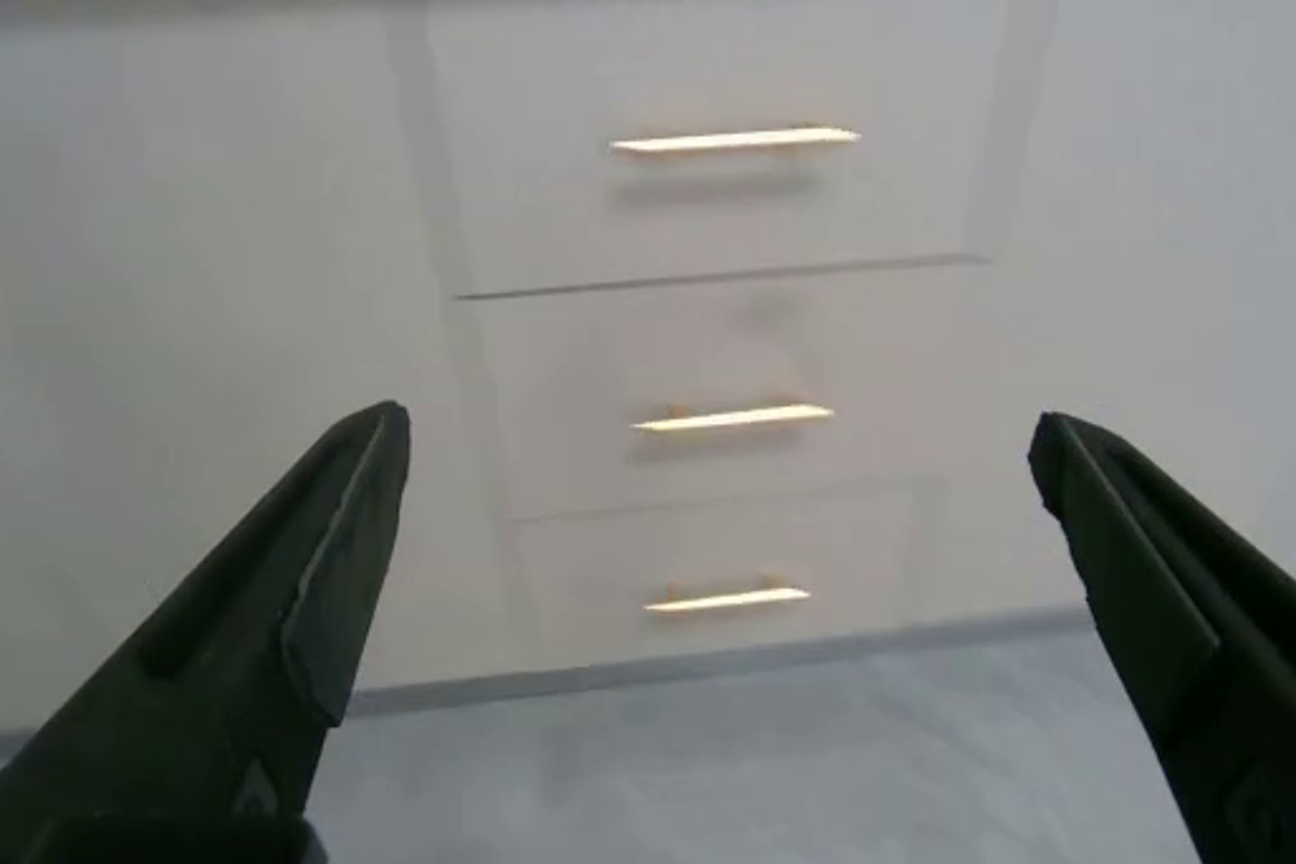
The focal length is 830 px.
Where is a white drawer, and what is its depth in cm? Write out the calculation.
Location: (867, 344)
Opposite edges: (499, 410), (1002, 359)
Apparent size = sqrt((1002 - 499)^2 + (410 - 359)^2) = 506 px
True size: about 41.5 cm
Depth = focal length * true size / apparent size = 830 * 41.5 / 506 = 68.1 cm
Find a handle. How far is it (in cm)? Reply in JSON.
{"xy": [797, 137], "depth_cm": 53.3}
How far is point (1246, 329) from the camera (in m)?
0.699
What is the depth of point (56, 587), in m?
0.722
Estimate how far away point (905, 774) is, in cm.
85.2
